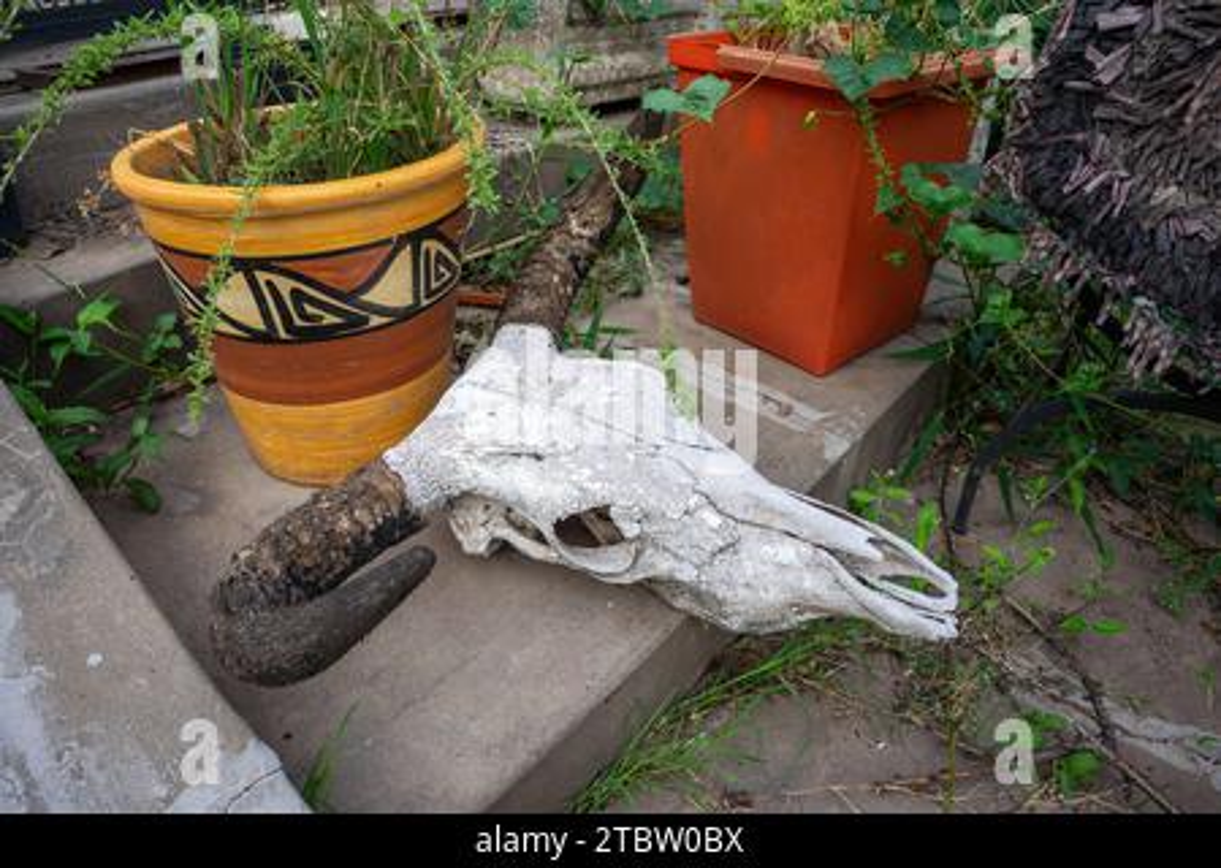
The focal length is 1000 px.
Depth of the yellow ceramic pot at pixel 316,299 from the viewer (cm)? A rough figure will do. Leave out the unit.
88
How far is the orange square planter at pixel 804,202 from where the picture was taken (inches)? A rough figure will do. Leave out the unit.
43
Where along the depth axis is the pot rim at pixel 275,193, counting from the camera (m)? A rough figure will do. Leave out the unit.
0.82
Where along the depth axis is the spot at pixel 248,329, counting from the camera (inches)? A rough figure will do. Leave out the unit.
35
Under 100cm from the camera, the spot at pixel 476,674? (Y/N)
Y
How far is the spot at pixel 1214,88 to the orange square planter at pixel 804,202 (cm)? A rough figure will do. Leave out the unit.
43
